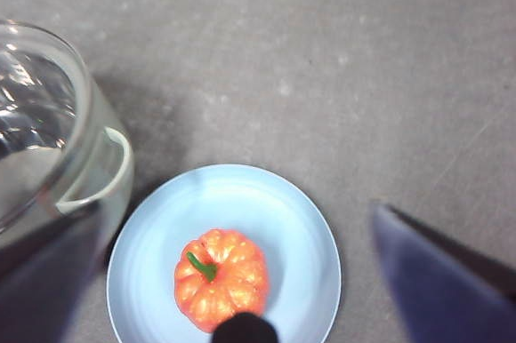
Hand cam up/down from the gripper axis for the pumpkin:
down
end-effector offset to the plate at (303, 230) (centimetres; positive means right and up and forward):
+6.2, -15.0, +20.2
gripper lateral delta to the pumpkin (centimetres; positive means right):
-1.2
